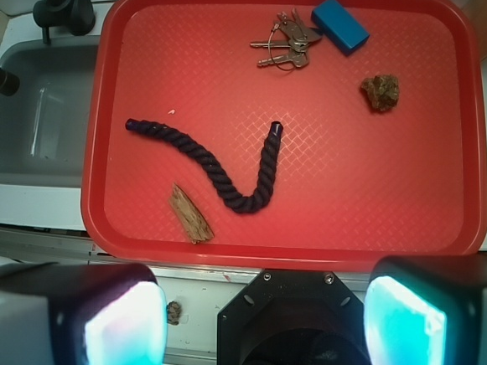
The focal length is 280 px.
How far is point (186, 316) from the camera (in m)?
0.281
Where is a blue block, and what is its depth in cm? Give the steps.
Location: (341, 24)
Edges: (319, 5), (360, 46)
Size in the image = √((360 − 319)² + (46 − 5)²) = 58 px
Actual size ≈ 6.4 cm
Distance from the camera = focal length × actual size / size in the image = 280 × 6.4 / 58 = 30.9 cm
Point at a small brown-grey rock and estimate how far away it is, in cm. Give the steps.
Location: (382, 91)
Edges: (379, 74), (379, 112)
Size in the image = 112 − 74 = 38 px
Actual size ≈ 3.9 cm
Distance from the camera = focal length × actual size / size in the image = 280 × 3.9 / 38 = 28.7 cm
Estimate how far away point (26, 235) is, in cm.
31.2
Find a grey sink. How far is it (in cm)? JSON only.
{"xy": [41, 120], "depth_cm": 32.5}
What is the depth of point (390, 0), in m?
0.291
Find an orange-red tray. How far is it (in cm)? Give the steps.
Location: (401, 213)
Edges: (89, 117), (484, 132)
Size in the image = √((484 − 89)² + (132 − 117)²) = 395 px
Actual size ≈ 41.8 cm
Distance from the camera = focal length × actual size / size in the image = 280 × 41.8 / 395 = 29.6 cm
